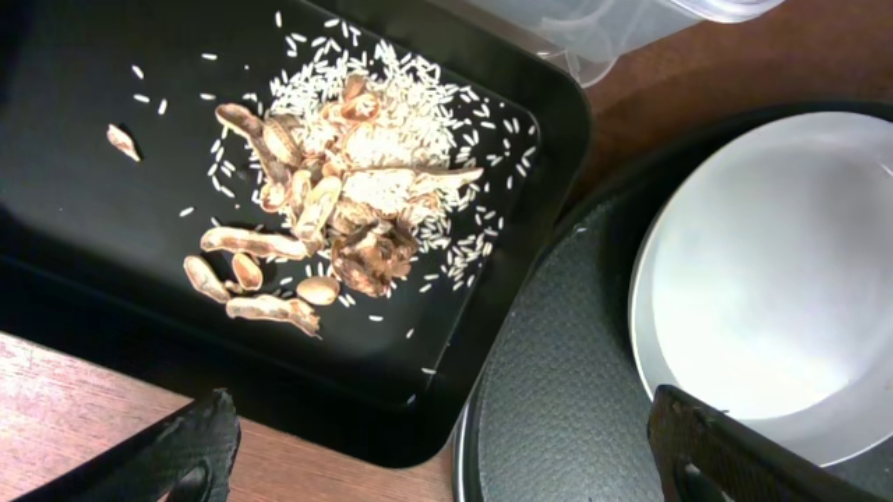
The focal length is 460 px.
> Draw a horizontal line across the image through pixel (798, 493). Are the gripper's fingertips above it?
yes
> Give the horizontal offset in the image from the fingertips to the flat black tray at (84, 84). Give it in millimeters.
left: 164 millimeters
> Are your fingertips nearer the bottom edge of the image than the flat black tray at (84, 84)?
yes
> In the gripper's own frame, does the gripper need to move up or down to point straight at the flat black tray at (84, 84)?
up
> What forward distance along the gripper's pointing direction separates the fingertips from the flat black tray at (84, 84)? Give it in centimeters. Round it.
around 14 centimeters
